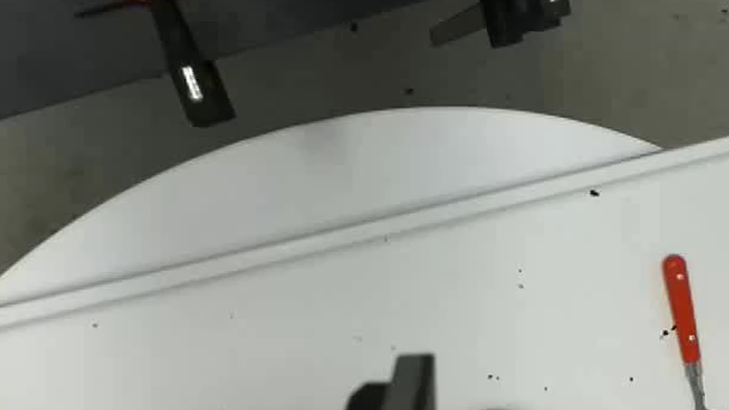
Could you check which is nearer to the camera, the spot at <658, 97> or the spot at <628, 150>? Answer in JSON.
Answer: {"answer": "spot at <628, 150>"}
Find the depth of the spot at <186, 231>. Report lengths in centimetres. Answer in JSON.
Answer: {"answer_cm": 61.1}
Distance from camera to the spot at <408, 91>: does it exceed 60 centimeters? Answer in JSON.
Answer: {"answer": true}
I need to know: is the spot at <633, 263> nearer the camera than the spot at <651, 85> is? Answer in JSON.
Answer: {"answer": true}
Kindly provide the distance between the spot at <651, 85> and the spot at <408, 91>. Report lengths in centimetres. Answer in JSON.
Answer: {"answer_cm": 38.6}
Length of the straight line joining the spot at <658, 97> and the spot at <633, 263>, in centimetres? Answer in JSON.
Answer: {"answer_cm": 80.3}
